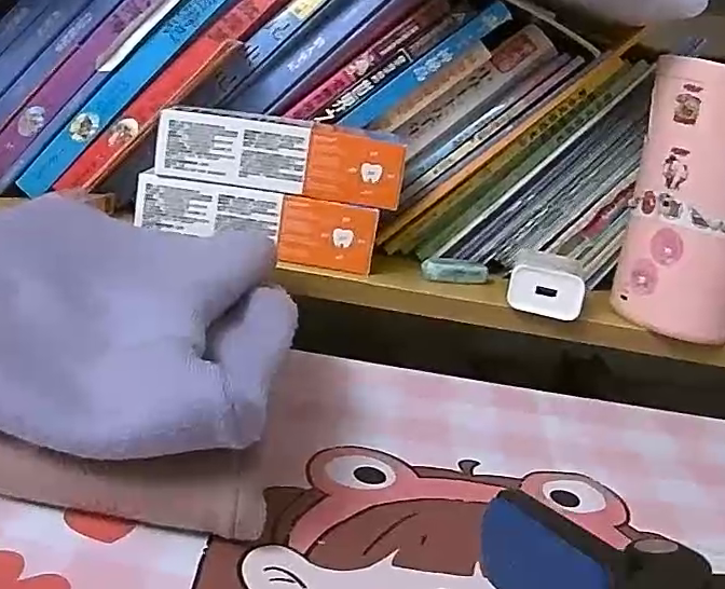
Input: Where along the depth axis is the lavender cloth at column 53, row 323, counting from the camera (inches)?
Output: Around 11.3 in.
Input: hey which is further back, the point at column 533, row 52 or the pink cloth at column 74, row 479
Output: The point at column 533, row 52.
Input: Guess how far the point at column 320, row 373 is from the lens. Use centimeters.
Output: Around 42.2 cm.
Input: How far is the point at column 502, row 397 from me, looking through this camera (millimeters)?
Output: Around 434 mm.
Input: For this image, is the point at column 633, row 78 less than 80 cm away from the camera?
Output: Yes.
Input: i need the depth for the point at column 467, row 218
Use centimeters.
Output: Around 52.2 cm.
